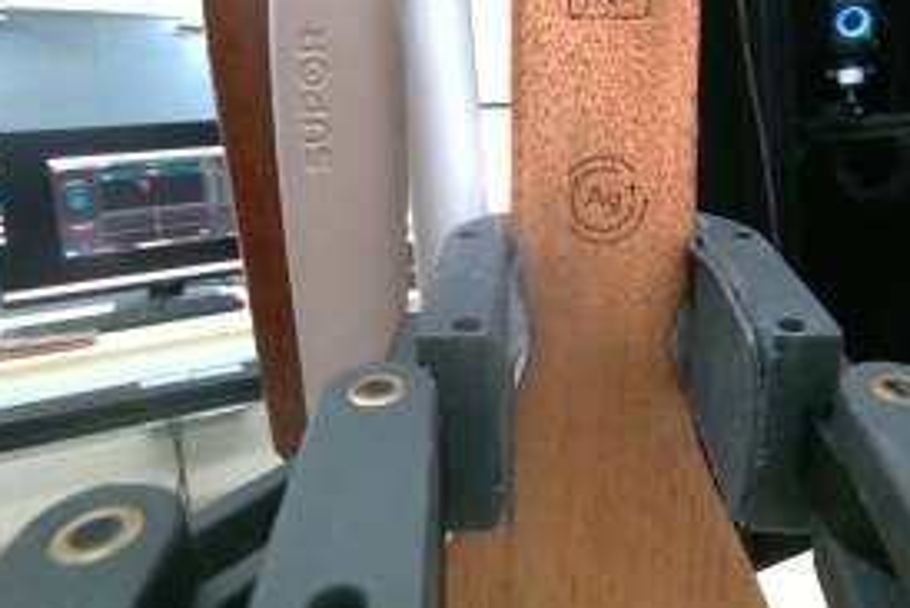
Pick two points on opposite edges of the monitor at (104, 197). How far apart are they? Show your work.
Real size: about 34.5 cm
Endpoints: (98, 128), (114, 290)
Size in pixels = sqrt((114 - 98)^2 + (290 - 128)^2) = 163 px
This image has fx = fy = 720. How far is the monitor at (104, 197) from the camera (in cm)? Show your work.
Distance from the camera = focal length * real size / size in pixels = 720 * 34.5 / 163 = 152.4 cm
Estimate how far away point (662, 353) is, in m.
0.105
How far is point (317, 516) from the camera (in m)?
0.053
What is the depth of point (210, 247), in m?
1.601
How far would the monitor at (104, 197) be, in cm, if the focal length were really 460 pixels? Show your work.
Distance from the camera = focal length * real size / size in pixels = 460 * 34.5 / 163 = 97.4 cm
